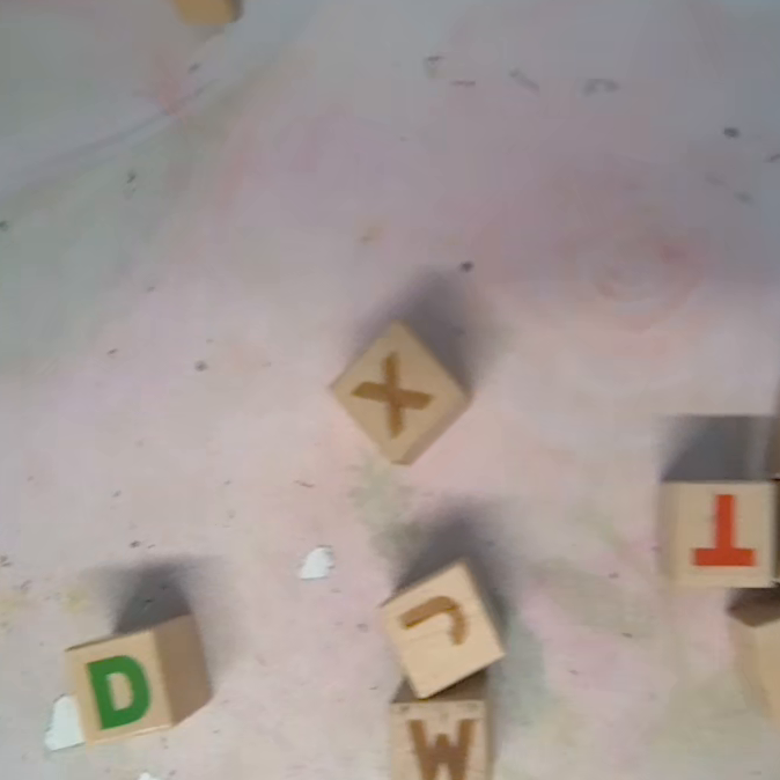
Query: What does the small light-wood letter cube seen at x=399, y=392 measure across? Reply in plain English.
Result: The width of the small light-wood letter cube seen at x=399, y=392 is 32 mm.
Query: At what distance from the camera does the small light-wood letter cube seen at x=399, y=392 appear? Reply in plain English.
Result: From where the picture was taken, the small light-wood letter cube seen at x=399, y=392 is about 236 mm away.
